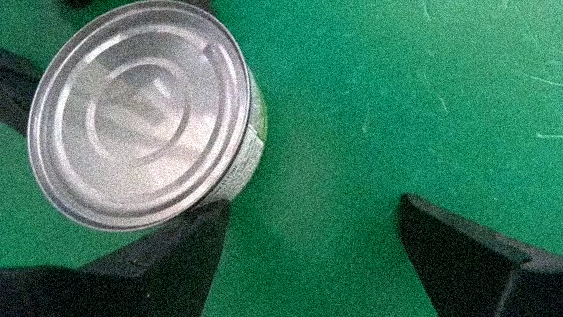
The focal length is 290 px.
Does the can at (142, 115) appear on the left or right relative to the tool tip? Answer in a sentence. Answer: It's left for the can at (142, 115).
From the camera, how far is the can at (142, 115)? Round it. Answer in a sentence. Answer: The can at (142, 115) sits about 0.11 metres away.
